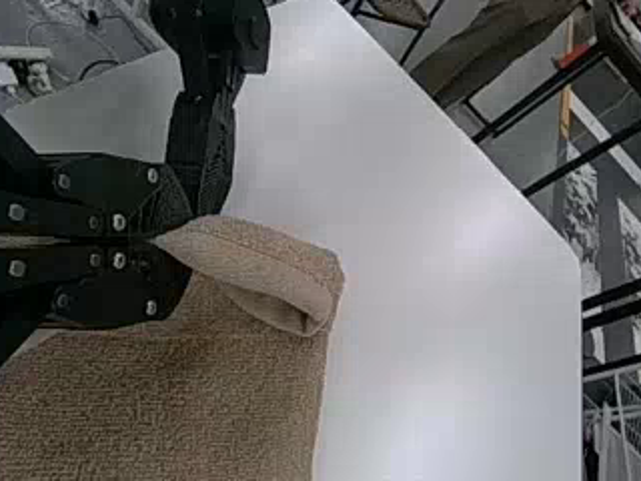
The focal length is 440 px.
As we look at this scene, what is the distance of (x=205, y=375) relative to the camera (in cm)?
25.9

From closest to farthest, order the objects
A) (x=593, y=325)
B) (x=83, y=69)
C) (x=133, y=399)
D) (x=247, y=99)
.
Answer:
(x=133, y=399), (x=247, y=99), (x=83, y=69), (x=593, y=325)

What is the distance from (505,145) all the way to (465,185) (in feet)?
9.061

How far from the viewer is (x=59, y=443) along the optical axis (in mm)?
214

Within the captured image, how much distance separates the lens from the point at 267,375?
27.4cm

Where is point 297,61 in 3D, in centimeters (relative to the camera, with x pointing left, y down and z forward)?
(2.6, -21.0, 50.8)

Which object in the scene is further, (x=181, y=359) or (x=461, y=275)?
(x=461, y=275)

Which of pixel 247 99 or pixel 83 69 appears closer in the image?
pixel 247 99

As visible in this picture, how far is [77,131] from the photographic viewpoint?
0.318 m

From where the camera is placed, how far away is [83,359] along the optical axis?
9.26 inches

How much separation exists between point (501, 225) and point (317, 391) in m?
0.425

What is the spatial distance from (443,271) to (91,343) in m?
0.352

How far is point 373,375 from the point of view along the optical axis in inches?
14.06

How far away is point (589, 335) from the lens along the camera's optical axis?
7.737 ft

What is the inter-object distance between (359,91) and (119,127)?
1.033 feet

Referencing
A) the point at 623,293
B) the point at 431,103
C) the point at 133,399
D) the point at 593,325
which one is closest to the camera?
the point at 133,399

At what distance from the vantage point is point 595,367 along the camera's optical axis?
1.803 m

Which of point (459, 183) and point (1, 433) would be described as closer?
point (1, 433)

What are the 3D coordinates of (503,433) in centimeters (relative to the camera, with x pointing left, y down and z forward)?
(-17.7, 18.6, 40.9)

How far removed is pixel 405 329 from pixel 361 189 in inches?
6.08

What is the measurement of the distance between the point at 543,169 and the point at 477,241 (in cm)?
314.3

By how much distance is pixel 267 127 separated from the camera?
427mm

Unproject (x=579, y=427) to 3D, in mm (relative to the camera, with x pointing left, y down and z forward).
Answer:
(-299, 216, 484)
